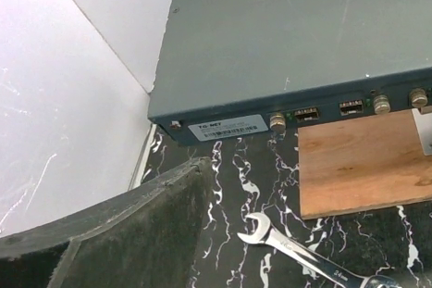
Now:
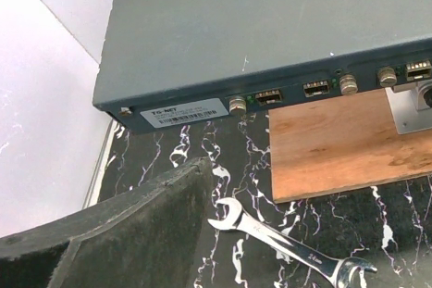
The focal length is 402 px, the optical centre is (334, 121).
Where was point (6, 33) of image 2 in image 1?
[59, 52]
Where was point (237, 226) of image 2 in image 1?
[265, 240]
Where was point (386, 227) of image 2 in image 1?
[411, 246]
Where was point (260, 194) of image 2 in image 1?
[288, 210]
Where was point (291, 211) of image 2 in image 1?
[318, 228]
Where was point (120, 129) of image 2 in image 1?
[156, 144]
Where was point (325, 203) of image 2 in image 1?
[351, 221]
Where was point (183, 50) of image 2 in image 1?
[230, 70]
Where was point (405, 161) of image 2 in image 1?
[431, 182]
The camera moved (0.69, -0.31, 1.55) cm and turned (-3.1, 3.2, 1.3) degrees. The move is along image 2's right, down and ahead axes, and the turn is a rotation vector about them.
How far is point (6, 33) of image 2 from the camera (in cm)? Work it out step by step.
In image 1: (59, 52)
Lens distortion: too large to triangulate
Estimated depth: about 50.9 cm
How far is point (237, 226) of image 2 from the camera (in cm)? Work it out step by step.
In image 1: (265, 240)
Lens distortion: small
Without the rotation = (265, 240) rotated by (3.1, -3.2, -1.3) degrees = (245, 220)
Shift in x = 245 - 237 = 8 px, too small to triangulate
Estimated depth: about 49.1 cm
